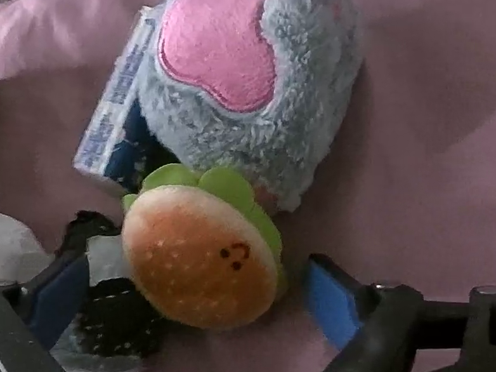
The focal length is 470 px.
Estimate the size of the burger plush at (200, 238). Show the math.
True size: about 5.0 cm
Edge pixels: (193, 172), (211, 329)
Size in pixels = sqrt((211 - 193)^2 + (329 - 172)^2) = 158 px
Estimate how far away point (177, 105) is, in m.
0.148
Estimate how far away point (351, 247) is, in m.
0.152
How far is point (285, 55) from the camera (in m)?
0.131
